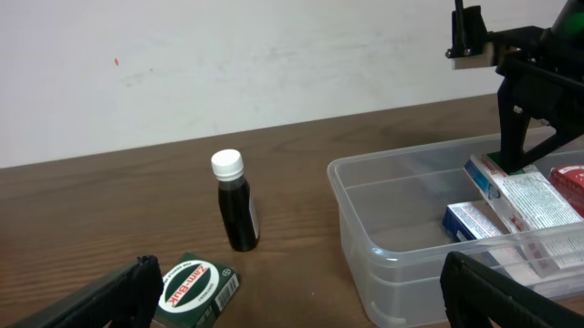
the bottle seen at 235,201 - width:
3.3 cm
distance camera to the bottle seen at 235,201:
29.8 cm
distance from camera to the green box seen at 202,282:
26.9 cm
